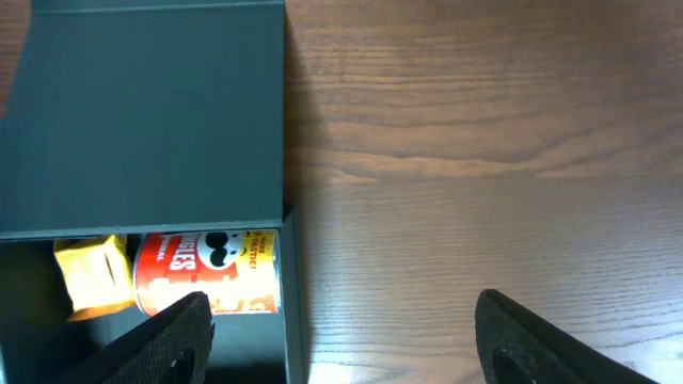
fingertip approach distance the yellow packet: 15 cm
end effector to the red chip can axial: 12 cm
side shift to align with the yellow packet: 19 cm to the left
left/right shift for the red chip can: 8 cm to the left
